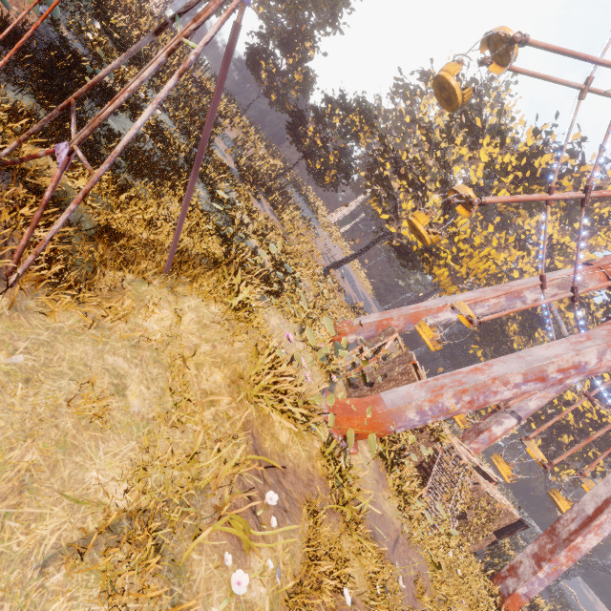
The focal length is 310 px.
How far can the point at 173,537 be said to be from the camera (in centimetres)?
401

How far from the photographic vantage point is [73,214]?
7211 millimetres

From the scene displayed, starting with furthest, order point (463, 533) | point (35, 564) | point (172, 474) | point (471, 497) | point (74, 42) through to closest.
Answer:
1. point (463, 533)
2. point (471, 497)
3. point (74, 42)
4. point (172, 474)
5. point (35, 564)

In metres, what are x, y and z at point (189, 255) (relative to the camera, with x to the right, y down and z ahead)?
(-3.65, -1.58, 9.61)

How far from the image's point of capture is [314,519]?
700 centimetres

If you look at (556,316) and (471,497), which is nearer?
(471,497)

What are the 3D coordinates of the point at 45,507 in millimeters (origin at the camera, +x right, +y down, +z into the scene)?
(-2959, 2296, 3475)

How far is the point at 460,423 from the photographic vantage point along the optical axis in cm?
1697

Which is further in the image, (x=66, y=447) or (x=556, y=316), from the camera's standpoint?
(x=556, y=316)

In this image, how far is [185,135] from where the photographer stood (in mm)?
17844

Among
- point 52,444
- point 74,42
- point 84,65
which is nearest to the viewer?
point 52,444

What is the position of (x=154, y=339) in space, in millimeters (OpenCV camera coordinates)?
(-3175, 711, 6410)

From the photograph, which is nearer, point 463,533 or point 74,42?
point 74,42

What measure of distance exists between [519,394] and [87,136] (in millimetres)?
15312

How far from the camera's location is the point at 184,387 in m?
6.17

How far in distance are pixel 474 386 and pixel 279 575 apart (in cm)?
1021

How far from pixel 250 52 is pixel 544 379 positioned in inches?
1510

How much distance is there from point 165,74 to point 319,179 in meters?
15.8

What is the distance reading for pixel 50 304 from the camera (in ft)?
15.2

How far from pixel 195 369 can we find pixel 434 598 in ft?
37.8

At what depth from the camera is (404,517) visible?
11805mm

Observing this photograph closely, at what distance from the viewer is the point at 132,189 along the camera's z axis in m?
10.0

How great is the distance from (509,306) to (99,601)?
21221mm
